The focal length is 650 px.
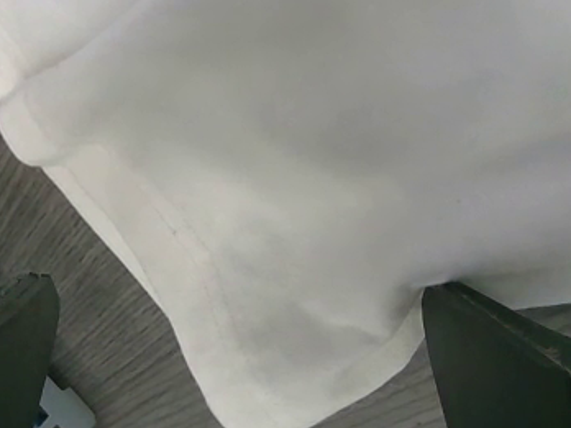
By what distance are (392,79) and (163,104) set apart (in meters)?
0.06

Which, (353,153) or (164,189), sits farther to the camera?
(164,189)

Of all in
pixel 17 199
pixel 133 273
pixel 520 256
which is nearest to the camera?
pixel 520 256

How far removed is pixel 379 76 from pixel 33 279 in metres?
0.08

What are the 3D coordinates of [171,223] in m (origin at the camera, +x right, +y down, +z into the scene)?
(-0.031, 0.003, 0.174)

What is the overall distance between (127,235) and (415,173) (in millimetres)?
86

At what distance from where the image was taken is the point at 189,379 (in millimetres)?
223

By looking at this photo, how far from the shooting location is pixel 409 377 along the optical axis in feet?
0.57

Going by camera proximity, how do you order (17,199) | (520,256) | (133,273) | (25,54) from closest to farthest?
(520,256)
(25,54)
(133,273)
(17,199)

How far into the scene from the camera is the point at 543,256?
0.13m

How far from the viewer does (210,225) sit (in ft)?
0.55

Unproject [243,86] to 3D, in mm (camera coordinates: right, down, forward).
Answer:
(-9, -28, 142)

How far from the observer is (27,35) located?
16.4 centimetres

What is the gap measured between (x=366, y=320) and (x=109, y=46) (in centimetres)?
8.9

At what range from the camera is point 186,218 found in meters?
0.17

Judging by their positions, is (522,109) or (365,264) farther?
(365,264)

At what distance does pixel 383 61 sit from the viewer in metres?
0.13

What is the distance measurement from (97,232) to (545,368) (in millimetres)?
134

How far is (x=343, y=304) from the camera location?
0.522ft

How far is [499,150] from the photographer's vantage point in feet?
0.41

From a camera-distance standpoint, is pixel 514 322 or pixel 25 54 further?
pixel 25 54

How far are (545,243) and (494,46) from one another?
0.134 feet

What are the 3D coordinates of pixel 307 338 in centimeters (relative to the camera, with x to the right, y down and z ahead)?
(0.6, 3.3, 16.9)
